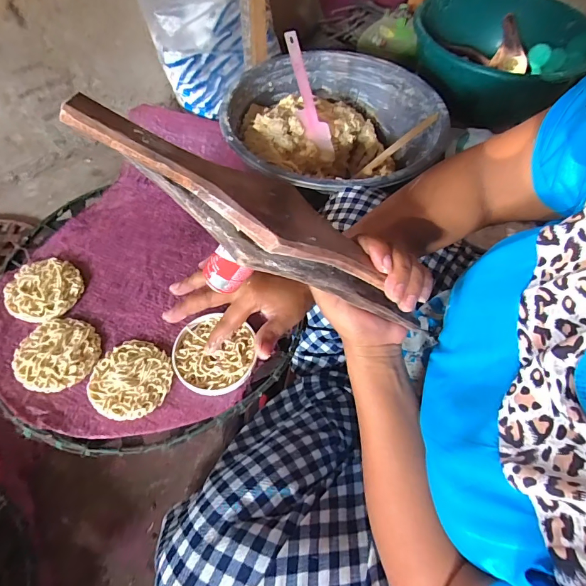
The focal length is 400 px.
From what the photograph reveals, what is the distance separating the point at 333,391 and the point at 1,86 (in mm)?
773

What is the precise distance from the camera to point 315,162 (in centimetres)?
77.4

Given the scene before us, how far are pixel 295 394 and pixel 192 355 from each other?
169mm

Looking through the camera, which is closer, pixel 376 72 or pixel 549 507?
pixel 549 507

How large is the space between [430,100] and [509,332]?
2.062 feet

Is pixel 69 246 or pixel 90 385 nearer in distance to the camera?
pixel 90 385

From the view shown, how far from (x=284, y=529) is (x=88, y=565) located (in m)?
0.300

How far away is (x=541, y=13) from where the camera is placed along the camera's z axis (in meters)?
0.957

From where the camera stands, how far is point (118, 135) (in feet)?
0.750

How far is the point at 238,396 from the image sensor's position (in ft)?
1.313

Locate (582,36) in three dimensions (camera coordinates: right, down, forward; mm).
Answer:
(699, -620, 925)

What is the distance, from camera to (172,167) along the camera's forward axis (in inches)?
9.46

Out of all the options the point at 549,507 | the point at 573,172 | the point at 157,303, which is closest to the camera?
the point at 549,507

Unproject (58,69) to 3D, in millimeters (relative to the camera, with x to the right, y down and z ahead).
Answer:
(-434, -415, 725)

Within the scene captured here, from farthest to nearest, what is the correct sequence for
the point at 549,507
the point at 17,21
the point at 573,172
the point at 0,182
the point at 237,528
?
the point at 0,182, the point at 17,21, the point at 237,528, the point at 573,172, the point at 549,507

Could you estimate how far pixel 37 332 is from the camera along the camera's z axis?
427 mm

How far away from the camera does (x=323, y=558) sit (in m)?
0.352

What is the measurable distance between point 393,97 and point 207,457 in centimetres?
77.4

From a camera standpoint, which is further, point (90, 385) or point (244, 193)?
point (90, 385)

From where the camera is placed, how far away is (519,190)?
335 millimetres

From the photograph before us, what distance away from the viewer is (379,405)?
12.90 inches

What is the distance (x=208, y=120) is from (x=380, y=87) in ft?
1.264

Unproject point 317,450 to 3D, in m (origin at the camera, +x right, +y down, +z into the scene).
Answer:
(0.027, 0.170, 0.434)
